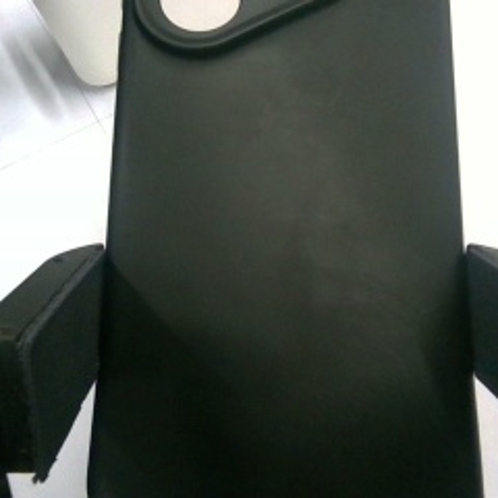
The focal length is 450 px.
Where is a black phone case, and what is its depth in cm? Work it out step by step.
Pixel: (285, 384)
Opposite edges: (108, 249), (461, 249)
Size in pixels = 461 - 108 = 353 px
Actual size ≈ 6.7 cm
Depth = focal length · actual size / size in pixels = 450 · 6.7 / 353 = 8.5 cm
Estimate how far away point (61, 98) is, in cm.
31.5
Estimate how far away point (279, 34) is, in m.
0.086
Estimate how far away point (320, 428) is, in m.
0.078
